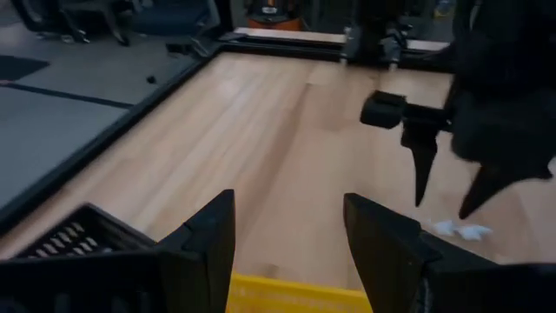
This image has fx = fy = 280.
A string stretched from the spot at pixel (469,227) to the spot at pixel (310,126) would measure 10 in.
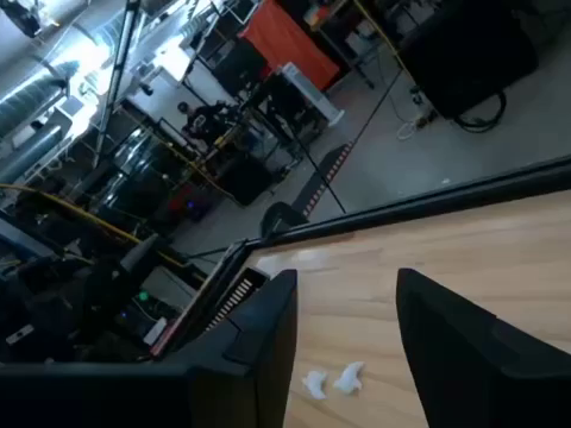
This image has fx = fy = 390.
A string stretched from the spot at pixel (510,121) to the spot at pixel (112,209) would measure 148 in.
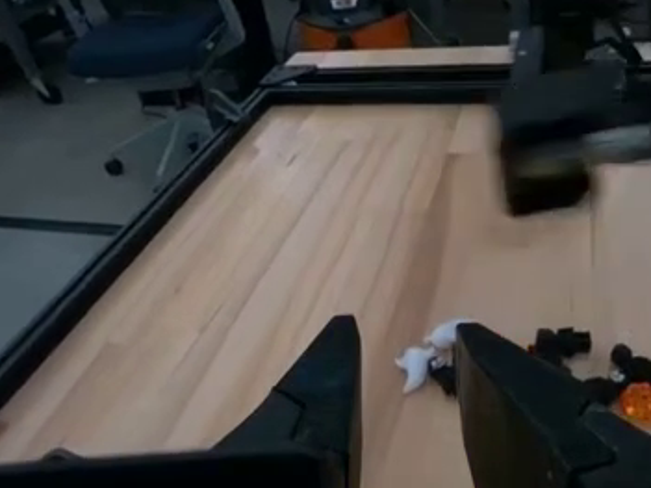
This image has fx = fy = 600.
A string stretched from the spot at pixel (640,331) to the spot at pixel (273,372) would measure 10 in.
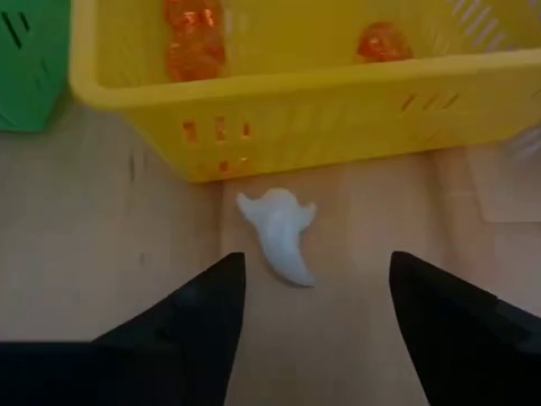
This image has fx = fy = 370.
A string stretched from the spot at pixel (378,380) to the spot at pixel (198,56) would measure 5 in.
